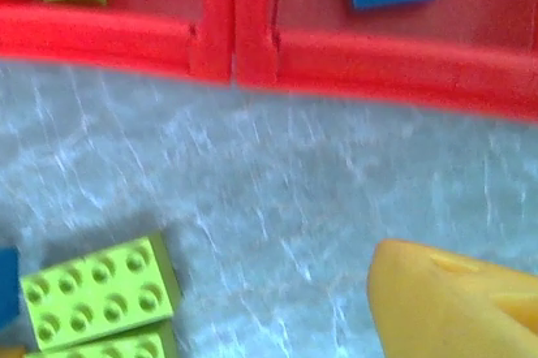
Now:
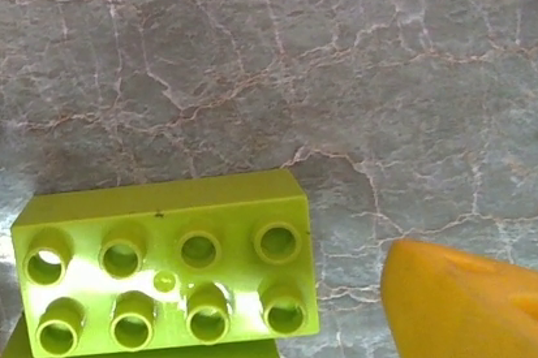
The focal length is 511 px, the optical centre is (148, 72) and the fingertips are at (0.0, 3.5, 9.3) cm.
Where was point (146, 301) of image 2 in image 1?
[84, 307]
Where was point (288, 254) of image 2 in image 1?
[144, 268]
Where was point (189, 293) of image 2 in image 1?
[103, 299]
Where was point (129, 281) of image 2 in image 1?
[75, 298]
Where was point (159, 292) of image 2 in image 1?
[90, 301]
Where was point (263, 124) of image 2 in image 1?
[142, 208]
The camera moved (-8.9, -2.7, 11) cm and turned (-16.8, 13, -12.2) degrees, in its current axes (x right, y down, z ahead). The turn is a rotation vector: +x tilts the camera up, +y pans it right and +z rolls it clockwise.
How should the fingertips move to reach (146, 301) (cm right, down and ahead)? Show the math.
Same point in image 1: (84, 307)
Lens distortion: small
Without the rotation = (84, 307) rotated by (16.8, -13, 12.2) degrees = (-62, 122)
Parallax in x = -62 − 146 = -208 px
Pixels from centre = -62 − 148 = -210 px
Depth = (focal length × move right − pixels from centre × move ahead) ÷ parallax = (511 × (-8.9) − (-210) × 11) ÷ (-208) = (-4547.9 − (-2310)) ÷ (-208) = -2237.9 ÷ (-208) = 10.8 cm
Right of the camera = (x − centre x) × depth ÷ focal length = (146 − 148) × 10.8 ÷ 511 = 0.0 cm
Down from the camera = (y − centre y) × depth ÷ focal length = (301 − 72) × 10.8 ÷ 511 = 4.8 cm
From the fingertips = (right, down, depth) − fingertips = (0.0, 4.8, 10.8) − (0.0, 3.5, 9.3) = (0.0, 1.3, 1.5) cm
Between the fingers? no
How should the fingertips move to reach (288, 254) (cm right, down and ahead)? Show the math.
Same point in image 1: (144, 268)
Lens distortion: small
Without the rotation = (144, 268) rotated by (16.8, -13, 12.2) degrees = (5, 96)
Parallax in x = 5 − 288 = -283 px
Pixels from centre = 5 − 148 = -143 px
Depth = (focal length × move right − pixels from centre × move ahead) ÷ parallax = (511 × (-8.9) − (-143) × 11) ÷ (-283) = (-4547.9 − (-1573)) ÷ (-283) = -2974.9 ÷ (-283) = 10.5 cm
Right of the camera = (x − centre x) × depth ÷ focal length = (288 − 148) × 10.5 ÷ 511 = 2.9 cm
Down from the camera = (y − centre y) × depth ÷ focal length = (254 − 72) × 10.5 ÷ 511 = 3.7 cm
From the fingertips = (right, down, depth) − fingertips = (2.9, 3.7, 10.5) − (0.0, 3.5, 9.3) = (2.9, 0.2, 1.2) cm
Between the fingers? maybe
